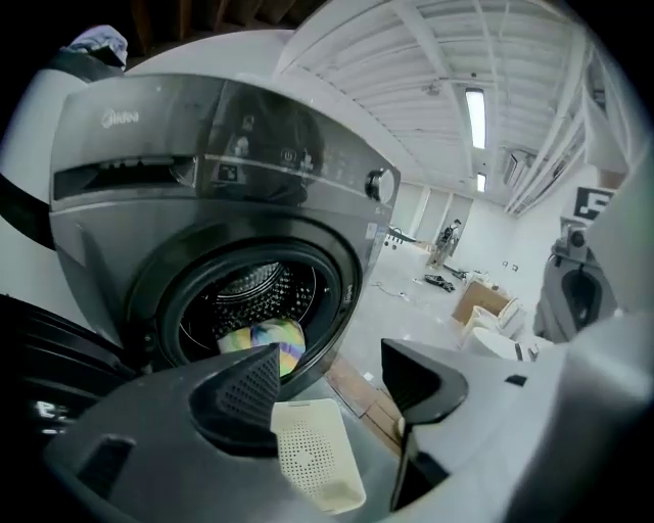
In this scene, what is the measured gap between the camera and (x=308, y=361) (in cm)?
44.5

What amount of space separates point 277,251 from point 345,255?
144mm

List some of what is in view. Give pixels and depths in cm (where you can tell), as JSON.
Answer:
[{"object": "basket", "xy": [317, 461]}, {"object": "drum", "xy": [244, 291], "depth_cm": 65.7}]

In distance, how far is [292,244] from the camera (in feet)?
0.733

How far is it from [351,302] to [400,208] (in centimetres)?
584.2

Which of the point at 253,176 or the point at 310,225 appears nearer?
the point at 253,176

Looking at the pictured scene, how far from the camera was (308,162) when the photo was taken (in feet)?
0.560

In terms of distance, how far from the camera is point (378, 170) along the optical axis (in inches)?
10.18

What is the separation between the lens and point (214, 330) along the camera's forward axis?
436 millimetres

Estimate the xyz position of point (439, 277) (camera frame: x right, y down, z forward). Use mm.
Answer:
(2581, 274, 3147)

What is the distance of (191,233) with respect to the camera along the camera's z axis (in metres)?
0.127

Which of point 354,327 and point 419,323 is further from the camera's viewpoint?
point 419,323

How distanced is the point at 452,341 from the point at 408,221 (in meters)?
4.528

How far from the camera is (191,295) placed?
15.8 cm

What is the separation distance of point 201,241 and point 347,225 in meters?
0.219

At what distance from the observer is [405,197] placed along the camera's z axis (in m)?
4.997

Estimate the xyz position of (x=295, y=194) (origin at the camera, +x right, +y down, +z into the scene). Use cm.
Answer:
(-4.2, -9.0, 18.1)

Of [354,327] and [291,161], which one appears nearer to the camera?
[291,161]
